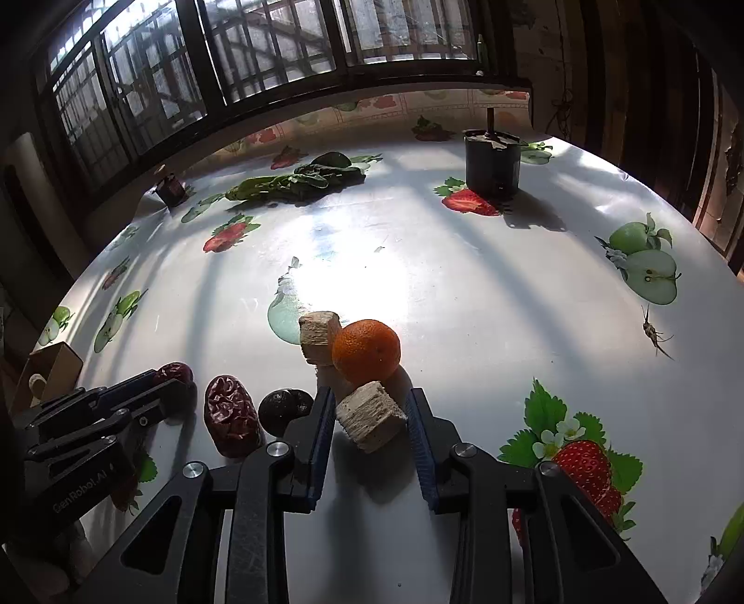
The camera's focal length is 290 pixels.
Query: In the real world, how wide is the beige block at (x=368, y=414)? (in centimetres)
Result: Looks like 2.2 centimetres.
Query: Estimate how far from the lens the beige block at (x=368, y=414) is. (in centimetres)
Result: Close to 10.6 centimetres.
